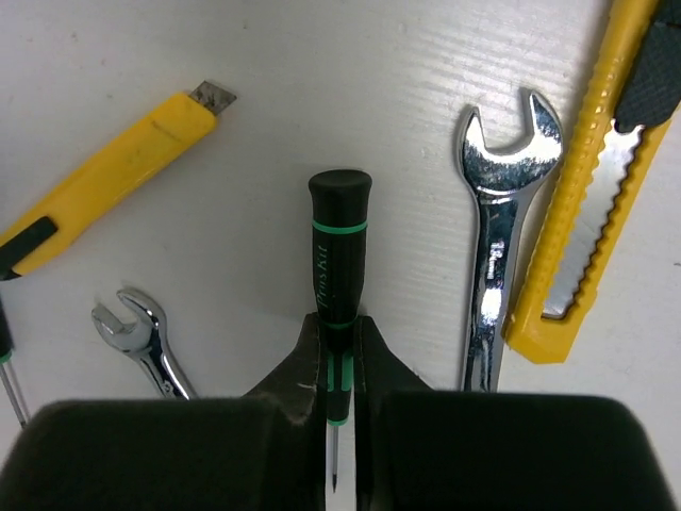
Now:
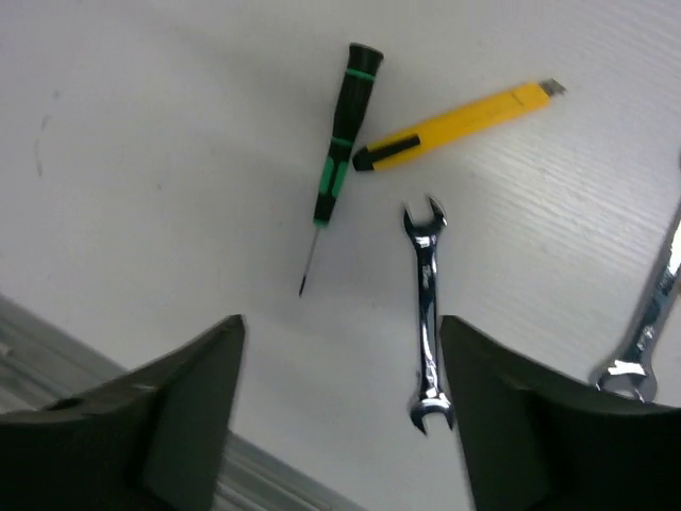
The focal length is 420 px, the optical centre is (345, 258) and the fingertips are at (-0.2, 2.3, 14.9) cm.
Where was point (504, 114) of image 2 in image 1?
[154, 159]
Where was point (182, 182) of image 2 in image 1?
out of view
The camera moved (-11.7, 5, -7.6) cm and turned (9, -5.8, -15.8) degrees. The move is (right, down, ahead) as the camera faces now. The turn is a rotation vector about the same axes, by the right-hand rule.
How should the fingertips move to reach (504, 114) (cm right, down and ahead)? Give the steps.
Same point in image 1: (154, 159)
Lens distortion: small
Without the rotation = (154, 159) rotated by (-9, 5.8, 15.8) degrees = (231, 189)
Parallax in x = 231 − 504 = -273 px
Pixels from centre = 231 − 345 = -114 px
Depth = (focal length × move right − pixels from centre × move ahead) ÷ parallax = (420 × (-11.7) − (-114) × (-7.6)) ÷ (-273) = (-4914 − 866.4) ÷ (-273) = -5780.4 ÷ (-273) = 21.2 cm
Right of the camera = (x − centre x) × depth ÷ focal length = (504 − 345) × 21.2 ÷ 420 = 8.0 cm
Down from the camera = (y − centre y) × depth ÷ focal length = (114 − 258) × 21.2 ÷ 420 = -7.3 cm
Offset = (right, down, depth) − fingertips = (8.0, -7.3, 21.2) − (-0.2, 2.3, 14.9) = (8.2, -9.6, 6.3) cm
Between the fingers? no
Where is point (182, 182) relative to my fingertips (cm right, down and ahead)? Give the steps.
Same point in image 1: out of view, so can't triangulate
Depth ≈ 26.8 cm
Right of the camera = (x − centre x) × depth ÷ focal length = (182 − 345) × 26.8 ÷ 420 = -10.4 cm
Down from the camera = (y − centre y) × depth ÷ focal length = (182 − 258) × 26.8 ÷ 420 = -4.8 cm
Offset = (right, down, depth) − fingertips = (-10.4, -4.8, 26.8) − (-0.2, 2.3, 14.9) = (-10.2, -7.1, 11.9) cm
Between the fingers? no
